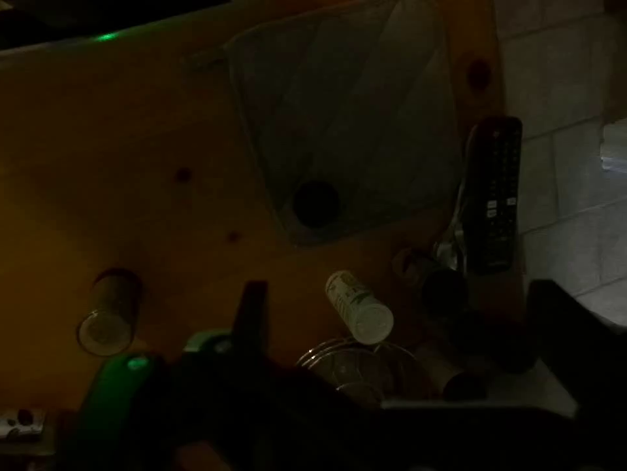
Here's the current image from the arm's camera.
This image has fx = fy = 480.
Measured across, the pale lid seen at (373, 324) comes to 4.2 centimetres.
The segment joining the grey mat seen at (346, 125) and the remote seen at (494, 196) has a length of 18.9 centimetres.
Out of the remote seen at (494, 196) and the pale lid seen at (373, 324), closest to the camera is the pale lid.
